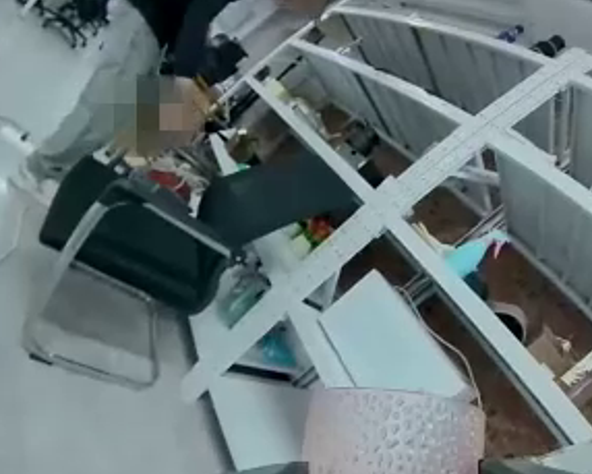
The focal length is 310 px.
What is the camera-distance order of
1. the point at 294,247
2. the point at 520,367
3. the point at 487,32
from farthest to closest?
the point at 487,32 → the point at 294,247 → the point at 520,367

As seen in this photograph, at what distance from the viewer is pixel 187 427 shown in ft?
3.307

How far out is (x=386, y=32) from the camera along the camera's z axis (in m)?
1.898

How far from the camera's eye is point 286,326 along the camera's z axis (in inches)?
66.39

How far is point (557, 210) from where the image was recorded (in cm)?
74.7

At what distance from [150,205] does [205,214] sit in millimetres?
403

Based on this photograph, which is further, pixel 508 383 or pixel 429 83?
pixel 429 83

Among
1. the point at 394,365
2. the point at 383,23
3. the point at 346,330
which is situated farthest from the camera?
the point at 383,23

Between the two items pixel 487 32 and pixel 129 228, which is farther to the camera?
pixel 487 32

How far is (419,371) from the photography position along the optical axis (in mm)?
671

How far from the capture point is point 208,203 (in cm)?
114.4

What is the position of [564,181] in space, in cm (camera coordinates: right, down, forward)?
(69.6, -19.3, 65.5)

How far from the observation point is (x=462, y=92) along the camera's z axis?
1.607 metres

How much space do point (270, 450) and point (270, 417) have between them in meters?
0.156

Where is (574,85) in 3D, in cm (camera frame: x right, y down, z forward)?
(91.5, -60.8, 81.2)

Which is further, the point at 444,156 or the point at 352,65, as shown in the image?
the point at 352,65

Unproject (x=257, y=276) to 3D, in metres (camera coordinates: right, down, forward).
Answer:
(-0.169, 0.167, 1.395)

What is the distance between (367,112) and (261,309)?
5.119 feet

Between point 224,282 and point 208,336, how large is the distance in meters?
0.303

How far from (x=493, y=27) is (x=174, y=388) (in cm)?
334.9

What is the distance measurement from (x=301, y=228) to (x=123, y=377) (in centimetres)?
98.5

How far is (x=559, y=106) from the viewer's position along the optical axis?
38.78 inches

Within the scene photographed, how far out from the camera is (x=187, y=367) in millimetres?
1260
